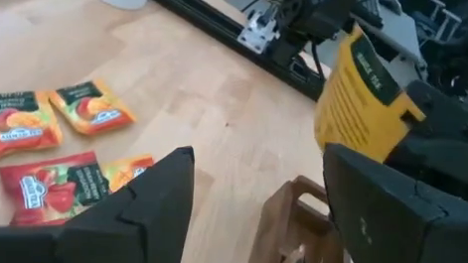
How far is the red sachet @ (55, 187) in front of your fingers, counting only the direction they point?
0.120 m
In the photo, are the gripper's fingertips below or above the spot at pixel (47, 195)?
above
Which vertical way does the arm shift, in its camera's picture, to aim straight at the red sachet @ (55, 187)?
down
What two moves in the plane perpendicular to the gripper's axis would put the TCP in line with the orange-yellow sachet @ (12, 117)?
0.205 m left; 0.062 m down
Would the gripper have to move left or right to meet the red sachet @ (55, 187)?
left
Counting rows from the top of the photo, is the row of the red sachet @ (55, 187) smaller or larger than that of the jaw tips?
larger
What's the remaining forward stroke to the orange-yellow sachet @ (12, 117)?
0.169 m
